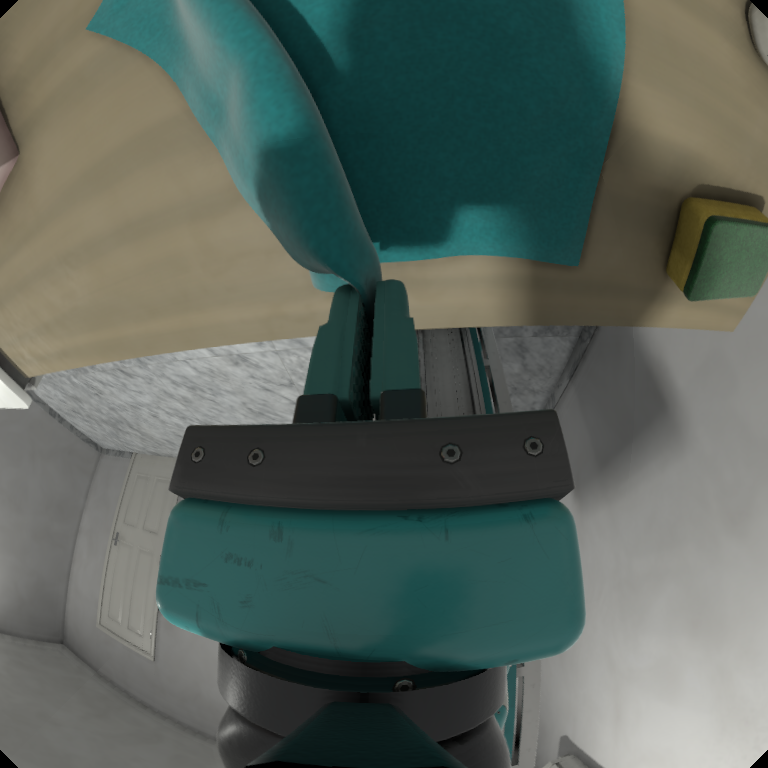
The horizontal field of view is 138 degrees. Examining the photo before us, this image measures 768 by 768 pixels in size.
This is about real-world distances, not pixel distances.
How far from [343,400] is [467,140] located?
13.0 cm

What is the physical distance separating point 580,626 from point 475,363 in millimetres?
816

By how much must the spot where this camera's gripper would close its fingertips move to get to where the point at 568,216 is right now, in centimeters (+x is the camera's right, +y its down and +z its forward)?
(10.5, -6.5, 1.0)

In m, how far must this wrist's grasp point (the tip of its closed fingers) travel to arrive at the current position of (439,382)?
0.728

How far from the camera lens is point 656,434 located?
751 millimetres

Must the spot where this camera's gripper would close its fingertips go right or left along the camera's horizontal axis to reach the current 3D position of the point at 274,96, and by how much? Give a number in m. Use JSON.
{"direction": "left", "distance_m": 0.032}

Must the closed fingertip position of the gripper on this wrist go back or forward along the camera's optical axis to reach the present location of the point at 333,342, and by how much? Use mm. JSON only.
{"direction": "back", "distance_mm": 34}

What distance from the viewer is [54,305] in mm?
185

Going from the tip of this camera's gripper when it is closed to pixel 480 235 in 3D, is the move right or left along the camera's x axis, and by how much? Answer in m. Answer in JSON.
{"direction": "right", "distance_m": 0.056}

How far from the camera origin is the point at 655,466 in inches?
29.28

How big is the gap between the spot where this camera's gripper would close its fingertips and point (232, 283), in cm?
12.2

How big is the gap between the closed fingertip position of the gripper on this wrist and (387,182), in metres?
0.073

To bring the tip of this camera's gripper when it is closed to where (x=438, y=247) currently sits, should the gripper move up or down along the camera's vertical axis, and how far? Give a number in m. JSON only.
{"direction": "up", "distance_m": 0.048}

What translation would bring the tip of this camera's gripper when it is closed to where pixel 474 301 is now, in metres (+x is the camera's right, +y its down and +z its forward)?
(0.063, -0.028, 0.072)

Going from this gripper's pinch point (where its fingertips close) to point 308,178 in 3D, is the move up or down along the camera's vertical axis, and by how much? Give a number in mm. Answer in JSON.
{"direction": "up", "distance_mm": 39}

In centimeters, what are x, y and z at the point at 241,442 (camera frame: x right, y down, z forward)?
(-3.4, 1.4, 7.1)

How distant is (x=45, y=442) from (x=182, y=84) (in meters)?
4.073

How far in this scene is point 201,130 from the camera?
106 mm

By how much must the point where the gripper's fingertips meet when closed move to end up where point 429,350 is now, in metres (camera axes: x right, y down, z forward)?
(0.134, -0.070, 0.782)

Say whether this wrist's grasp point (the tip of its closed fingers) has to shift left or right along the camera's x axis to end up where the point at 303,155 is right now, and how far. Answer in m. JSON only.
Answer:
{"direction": "left", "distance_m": 0.022}
